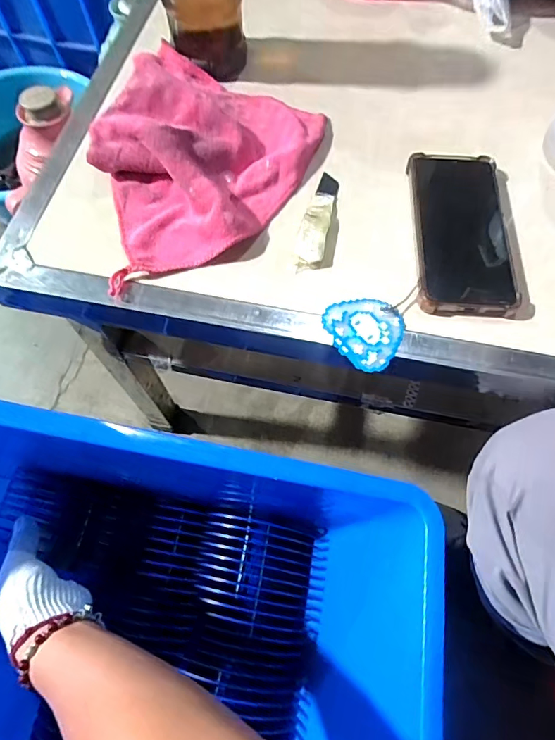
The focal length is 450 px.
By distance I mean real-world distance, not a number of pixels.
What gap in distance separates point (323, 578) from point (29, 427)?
411 mm

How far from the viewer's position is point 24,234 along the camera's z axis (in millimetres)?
387

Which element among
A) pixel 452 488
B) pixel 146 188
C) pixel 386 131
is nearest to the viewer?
pixel 146 188

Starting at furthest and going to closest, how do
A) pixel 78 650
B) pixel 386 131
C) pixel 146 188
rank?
pixel 386 131 → pixel 146 188 → pixel 78 650

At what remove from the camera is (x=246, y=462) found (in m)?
0.36

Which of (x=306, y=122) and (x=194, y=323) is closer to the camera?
(x=194, y=323)

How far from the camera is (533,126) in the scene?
0.45 meters

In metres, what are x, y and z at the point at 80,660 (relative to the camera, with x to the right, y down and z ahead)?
(-0.142, 0.210, 0.327)

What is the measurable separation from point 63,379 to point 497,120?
77.4cm

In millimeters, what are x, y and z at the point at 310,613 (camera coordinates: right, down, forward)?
(42, 316, 588)

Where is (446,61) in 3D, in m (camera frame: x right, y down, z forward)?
(0.187, -0.342, 0.503)

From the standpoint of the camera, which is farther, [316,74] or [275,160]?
[316,74]

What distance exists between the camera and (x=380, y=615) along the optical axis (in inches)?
16.40

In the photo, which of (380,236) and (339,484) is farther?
(380,236)

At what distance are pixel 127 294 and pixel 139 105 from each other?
0.19 meters

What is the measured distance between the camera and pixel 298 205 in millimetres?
399

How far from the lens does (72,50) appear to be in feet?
3.29

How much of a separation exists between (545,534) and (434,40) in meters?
0.52

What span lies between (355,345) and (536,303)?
0.498ft

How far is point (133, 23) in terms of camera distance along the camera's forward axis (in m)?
0.70

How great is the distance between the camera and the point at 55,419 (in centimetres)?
34.2

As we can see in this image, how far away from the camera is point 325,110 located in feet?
1.50

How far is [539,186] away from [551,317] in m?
0.14
